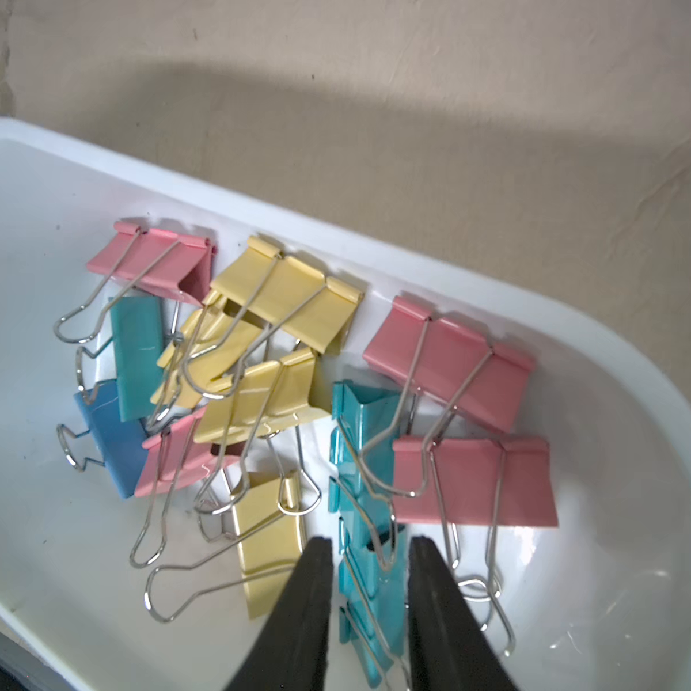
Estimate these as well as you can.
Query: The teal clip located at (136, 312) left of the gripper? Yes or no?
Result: Yes.
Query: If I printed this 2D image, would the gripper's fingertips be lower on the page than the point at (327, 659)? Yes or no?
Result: No.
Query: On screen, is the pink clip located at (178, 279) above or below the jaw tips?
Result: Above.
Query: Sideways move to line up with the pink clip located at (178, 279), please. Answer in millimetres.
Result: 79 millimetres to the left.
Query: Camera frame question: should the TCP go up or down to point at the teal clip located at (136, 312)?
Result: Up.
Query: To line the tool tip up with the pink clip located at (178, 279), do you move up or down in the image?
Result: Up.
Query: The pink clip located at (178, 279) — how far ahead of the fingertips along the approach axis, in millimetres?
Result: 89 millimetres.
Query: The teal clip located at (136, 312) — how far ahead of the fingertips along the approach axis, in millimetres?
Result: 96 millimetres.
